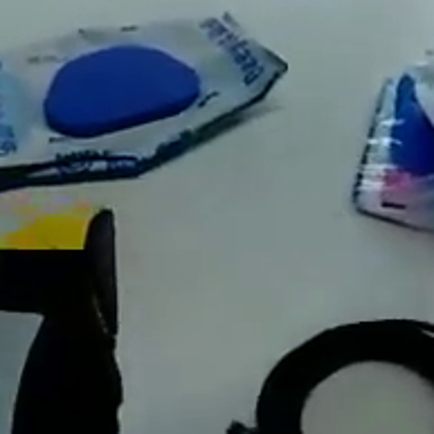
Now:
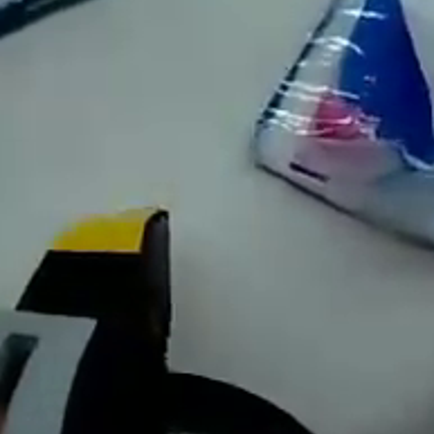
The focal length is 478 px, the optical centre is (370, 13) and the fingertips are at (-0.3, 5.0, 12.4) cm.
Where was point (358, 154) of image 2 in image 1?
[422, 187]
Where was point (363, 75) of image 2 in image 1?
[404, 154]
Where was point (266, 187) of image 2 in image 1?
[366, 223]
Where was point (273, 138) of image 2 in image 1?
[365, 195]
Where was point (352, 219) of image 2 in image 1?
[419, 231]
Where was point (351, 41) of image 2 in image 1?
[392, 138]
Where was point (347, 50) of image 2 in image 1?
[391, 143]
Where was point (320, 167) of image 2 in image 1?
[401, 200]
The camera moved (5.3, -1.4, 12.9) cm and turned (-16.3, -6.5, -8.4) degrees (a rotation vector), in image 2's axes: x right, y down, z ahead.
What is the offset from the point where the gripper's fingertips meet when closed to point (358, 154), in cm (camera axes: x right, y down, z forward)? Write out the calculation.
In image 1: (422, 187)
Lens distortion: significant, but it mostly cancels in the depth
Corrected for the turn = (422, 187) rotated by (16.3, 6.5, 8.4) degrees = (458, 55)
Parallax in x = 458 - 358 = 100 px
Pixels from centre = 458 - 370 = 88 px
Depth = (focal length · move right - pixels from centre · move ahead) / parallax = (478 · 5.3 - 88 · 12.9) / 100 = (2533.4 - 1135.2) / 100 = 1398.2 / 100 = 14.0 cm
Right of the camera = (x - centre x) · depth / focal length = (358 - 370) · 14.0 / 478 = -0.4 cm
Down from the camera = (y - centre y) · depth / focal length = (154 - 13) · 14.0 / 478 = 4.1 cm
From the fingertips = (right, down, depth) - fingertips = (-0.4, 4.1, 14.0) - (-0.3, 5.0, 12.4) = (-0.1, -0.9, 1.6) cm
If I closed now, would that point be between the fingertips? maybe
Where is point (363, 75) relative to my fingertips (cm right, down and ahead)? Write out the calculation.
In image 1: (404, 154)
Lens distortion: small
Corrected for the turn = (404, 154) rotated by (16.3, 6.5, 8.4) degrees = (446, 23)
Parallax in x = 446 - 363 = 83 px
Pixels from centre = 446 - 370 = 76 px
Depth = (focal length · move right - pixels from centre · move ahead) / parallax = (478 · 5.3 - 76 · 12.9) / 83 = (2533.4 - 980.4) / 83 = 1553 / 83 = 18.7 cm
Right of the camera = (x - centre x) · depth / focal length = (363 - 370) · 18.7 / 478 = -0.3 cm
Down from the camera = (y - centre y) · depth / focal length = (75 - 13) · 18.7 / 478 = 2.4 cm
From the fingertips = (right, down, depth) - fingertips = (-0.3, 2.4, 18.7) - (-0.3, 5.0, 12.4) = (0.0, -2.6, 6.3) cm
If I closed now, would that point be between the fingertips? no
